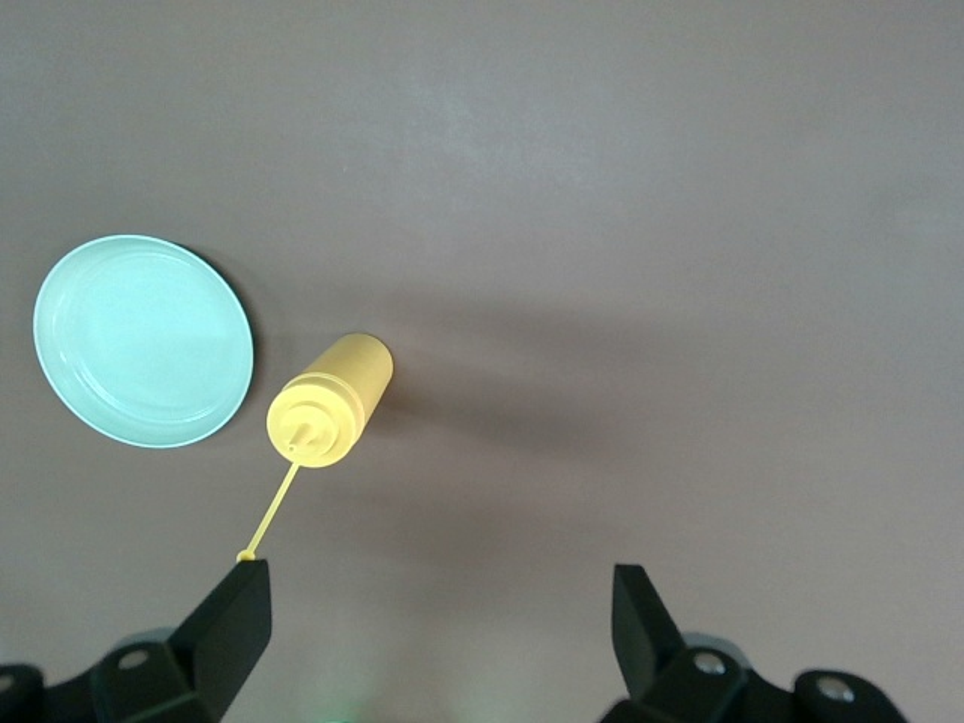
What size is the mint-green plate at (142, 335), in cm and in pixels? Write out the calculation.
Physical size ≈ 20.0 cm
Opposite edges: (62, 260), (225, 423)
Apparent size = √((225 − 62)² + (423 − 260)²) = 231 px
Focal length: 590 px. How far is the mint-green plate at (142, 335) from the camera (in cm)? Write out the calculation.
Distance from the camera = focal length × physical size / apparent size = 590 × 20.0 / 231 = 51.1 cm
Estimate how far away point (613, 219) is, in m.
0.52
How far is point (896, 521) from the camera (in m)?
0.60
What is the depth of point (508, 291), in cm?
53.9
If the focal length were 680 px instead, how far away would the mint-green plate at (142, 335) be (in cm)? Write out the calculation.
Distance from the camera = focal length × physical size / apparent size = 680 × 20.0 / 231 = 58.9 cm
